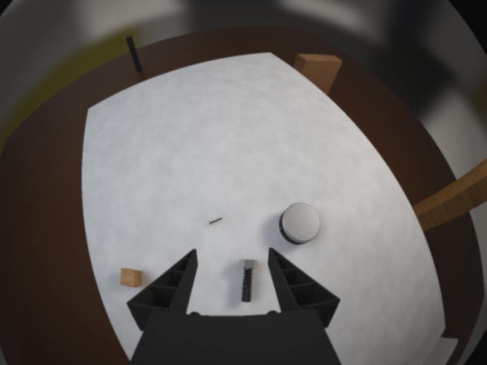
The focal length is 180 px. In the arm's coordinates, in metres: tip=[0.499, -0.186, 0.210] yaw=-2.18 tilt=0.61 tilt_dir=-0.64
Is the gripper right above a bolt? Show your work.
Bolt: pixel (247, 278)
Spot straight below the gripper: (230, 262)
Offset right in the picture ~ 0.031 m
Offset up in the picture ~ -0.032 m
Picture right, in the arm's axes = (cos(yaw), sin(yaw)) = (cos(-2.18), sin(-2.18)) = (-0.572, -0.820)
Picture up, in the arm's axes = (-sin(yaw), cos(yaw)) = (0.820, -0.572)
Move = offset right * picture right + offset up * picture up = 0.031 * (-0.572, -0.820) + (-0.032) * (0.820, -0.572) = (-0.044, -0.007) m
Target = tip + move = (0.499, -0.186) + (-0.044, -0.007) = (0.455, -0.193) m
Length of the move = sqrt((-0.044)**2 + (-0.007)**2) = 0.045 m
Lined up (within 0.02 m)? 0.045 >= 0.02, so no
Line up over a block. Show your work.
Block: pixel (131, 277)
Spot straight below the gripper: (230, 262)
Offset right in the picture ~ -0.192 m
Offset up in the picture ~ -0.043 m
Picture right, in the arm's axes = (cos(yaw), sin(yaw)) = (cos(-2.18), sin(-2.18)) = (-0.572, -0.820)
Picture up, in the arm's axes = (-sin(yaw), cos(yaw)) = (0.820, -0.572)
Move = offset right * picture right + offset up * picture up = -0.192 * (-0.572, -0.820) + (-0.043) * (0.820, -0.572) = (0.075, 0.182) m
Target = tip + move = (0.499, -0.186) + (0.075, 0.182) = (0.574, -0.004) m
Length of the move = sqrt(0.075**2 + 0.182**2) = 0.197 m
Lined up before moving (within 0.02 m)? 0.197 >= 0.02, so no
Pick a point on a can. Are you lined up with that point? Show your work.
Can: pixel (299, 223)
Spot straight below the gripper: (230, 262)
Offset right in the picture ~ 0.136 m
Offset up in the picture ~ 0.067 m
Picture right, in the arm's axes = (cos(yaw), sin(yaw)) = (cos(-2.18), sin(-2.18)) = (-0.572, -0.820)
Picture up, in the arm's axes = (-sin(yaw), cos(yaw)) = (0.820, -0.572)
Move = offset right * picture right + offset up * picture up = 0.136 * (-0.572, -0.820) + 0.067 * (0.820, -0.572) = (-0.023, -0.150) m
Target = tip + move = (0.499, -0.186) + (-0.023, -0.150) = (0.476, -0.336) m
Length of the move = sqrt((-0.023)**2 + (-0.150)**2) = 0.152 m
Lined up (within 0.02 m)? 0.152 >= 0.02, so no
